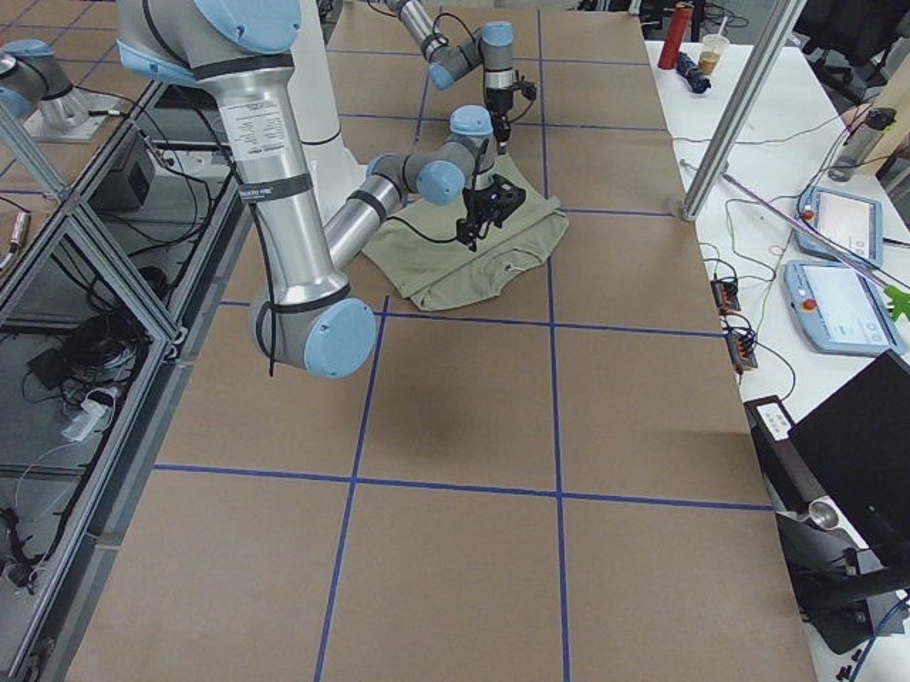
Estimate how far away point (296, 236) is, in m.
0.68
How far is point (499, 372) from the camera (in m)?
1.15
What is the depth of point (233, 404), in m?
1.11
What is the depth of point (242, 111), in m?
0.61
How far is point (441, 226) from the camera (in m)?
1.41
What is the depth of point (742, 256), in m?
1.50
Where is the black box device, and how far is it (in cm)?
(130, 182), 243.0 cm
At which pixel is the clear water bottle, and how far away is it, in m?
(862, 138), 1.643 m
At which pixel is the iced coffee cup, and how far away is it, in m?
(713, 47), 2.019 m
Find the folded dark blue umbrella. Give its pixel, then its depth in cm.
(686, 67), 202.5 cm
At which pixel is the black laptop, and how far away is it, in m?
(858, 441), 0.861 m
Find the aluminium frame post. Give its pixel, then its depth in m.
(779, 22), 1.016 m
